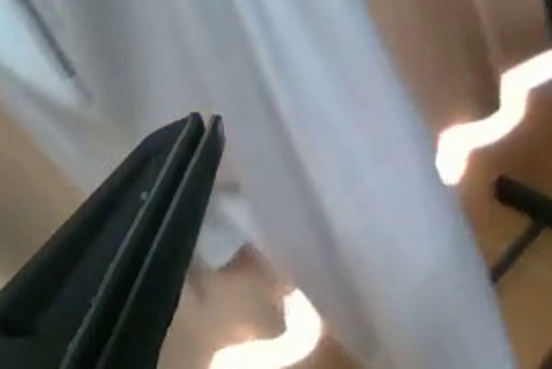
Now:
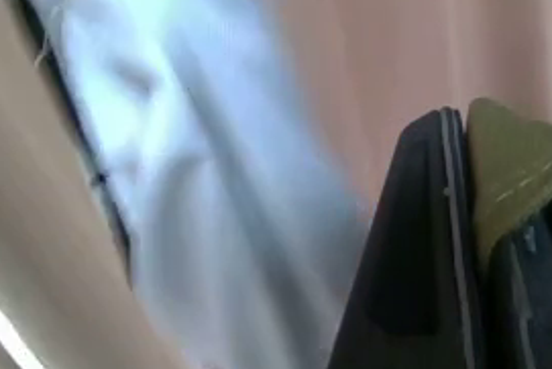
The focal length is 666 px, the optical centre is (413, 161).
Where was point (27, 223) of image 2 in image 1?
out of view
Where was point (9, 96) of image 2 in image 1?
out of view
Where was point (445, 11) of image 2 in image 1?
out of view
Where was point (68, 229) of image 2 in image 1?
out of view
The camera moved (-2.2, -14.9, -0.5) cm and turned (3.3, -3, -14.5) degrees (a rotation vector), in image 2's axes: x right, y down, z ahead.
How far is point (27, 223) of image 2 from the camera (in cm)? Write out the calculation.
In image 1: out of view, so can't triangulate
Depth by eye ≈ 62.6 cm
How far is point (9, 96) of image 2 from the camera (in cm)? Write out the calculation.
In image 1: out of view, so can't triangulate
Depth by eye ≈ 56.5 cm
